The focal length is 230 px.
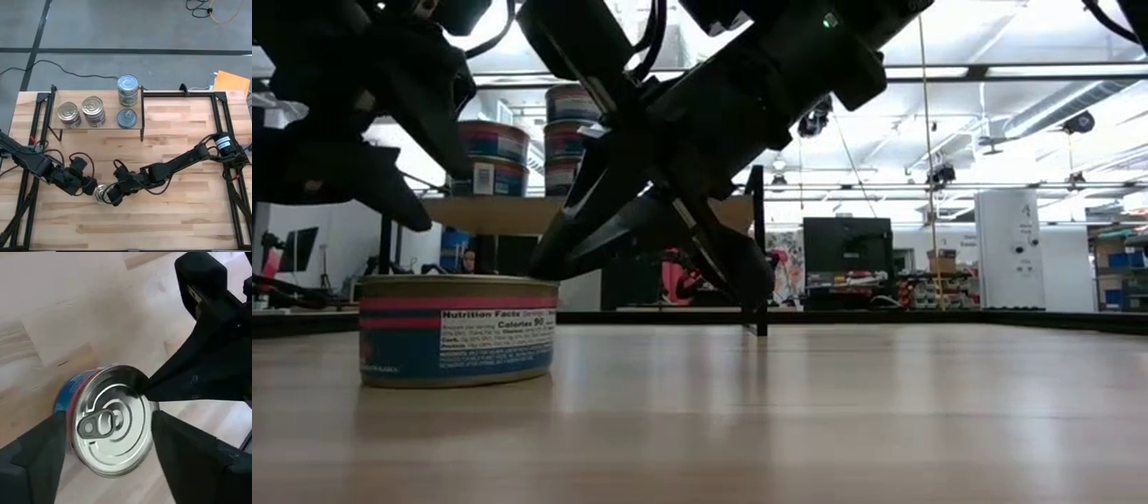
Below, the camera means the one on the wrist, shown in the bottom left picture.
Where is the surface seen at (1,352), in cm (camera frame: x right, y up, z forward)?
(-9.1, 1.9, 15.5)

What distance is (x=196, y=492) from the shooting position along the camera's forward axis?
0.073 meters

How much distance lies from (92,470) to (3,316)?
0.130 metres

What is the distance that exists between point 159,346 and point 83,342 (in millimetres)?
104

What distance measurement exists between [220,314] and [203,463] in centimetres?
13.0

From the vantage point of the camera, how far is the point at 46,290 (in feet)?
0.584

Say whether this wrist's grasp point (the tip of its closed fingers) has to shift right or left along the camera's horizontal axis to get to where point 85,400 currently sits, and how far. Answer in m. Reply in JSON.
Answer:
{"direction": "left", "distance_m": 0.022}

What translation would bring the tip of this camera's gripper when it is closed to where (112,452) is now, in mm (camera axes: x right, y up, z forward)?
(-3, -36, 64)

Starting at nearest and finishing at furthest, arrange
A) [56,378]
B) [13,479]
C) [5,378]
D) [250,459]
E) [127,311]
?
[13,479], [250,459], [5,378], [56,378], [127,311]

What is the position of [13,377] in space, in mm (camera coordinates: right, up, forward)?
(-85, 0, 161)

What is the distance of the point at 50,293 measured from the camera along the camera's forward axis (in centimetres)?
18.0

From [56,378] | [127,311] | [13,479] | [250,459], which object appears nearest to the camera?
[13,479]

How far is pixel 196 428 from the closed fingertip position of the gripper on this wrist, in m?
0.040

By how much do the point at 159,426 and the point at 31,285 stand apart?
0.147 metres

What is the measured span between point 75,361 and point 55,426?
0.397 feet

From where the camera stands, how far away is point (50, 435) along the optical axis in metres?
0.074

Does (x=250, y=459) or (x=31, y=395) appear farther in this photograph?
(x=31, y=395)

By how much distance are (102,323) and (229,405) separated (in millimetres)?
264

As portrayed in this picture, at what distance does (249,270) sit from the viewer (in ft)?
1.387

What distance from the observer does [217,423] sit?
360 millimetres

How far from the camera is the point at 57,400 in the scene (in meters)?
0.182

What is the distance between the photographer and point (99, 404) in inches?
6.61

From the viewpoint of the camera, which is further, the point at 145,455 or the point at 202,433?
the point at 145,455

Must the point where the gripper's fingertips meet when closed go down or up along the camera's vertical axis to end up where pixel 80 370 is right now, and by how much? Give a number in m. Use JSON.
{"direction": "up", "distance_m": 0.027}

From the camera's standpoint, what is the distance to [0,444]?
0.506 feet

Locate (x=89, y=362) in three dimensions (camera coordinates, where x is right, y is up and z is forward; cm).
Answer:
(-3.4, 1.5, 20.7)

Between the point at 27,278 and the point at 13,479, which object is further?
the point at 27,278
